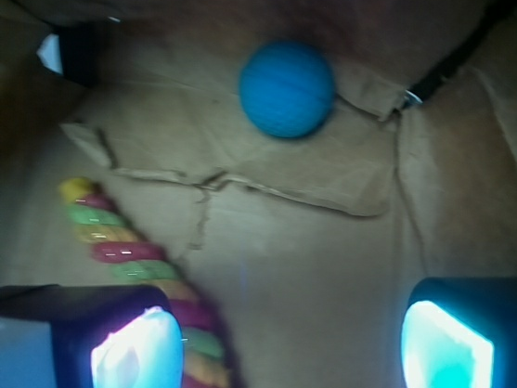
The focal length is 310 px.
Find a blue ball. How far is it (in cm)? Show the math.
Position in the image: (288, 80)
Endpoints: (287, 41), (287, 137)
Span in the image = 137 − 41 = 96 px
Physical span ≈ 3.9 cm
Depth = focal length × physical span / span in the image = 310 × 3.9 / 96 = 12.6 cm
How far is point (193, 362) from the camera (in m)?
0.103
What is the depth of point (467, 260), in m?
0.114
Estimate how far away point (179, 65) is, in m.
0.145
